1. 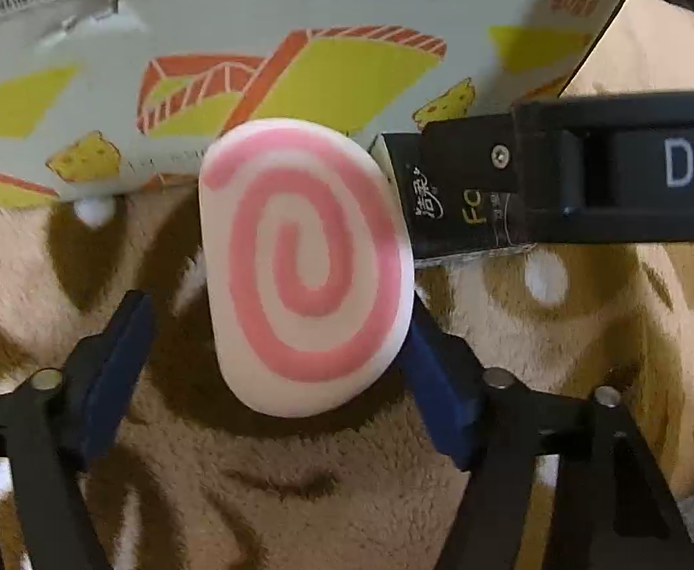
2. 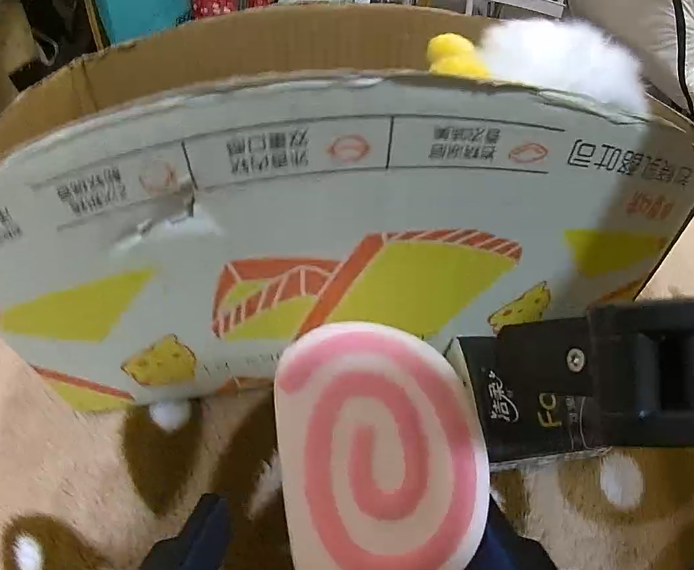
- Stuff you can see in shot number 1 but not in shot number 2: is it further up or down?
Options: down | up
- down
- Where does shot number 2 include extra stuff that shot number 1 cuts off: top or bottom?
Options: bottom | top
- top
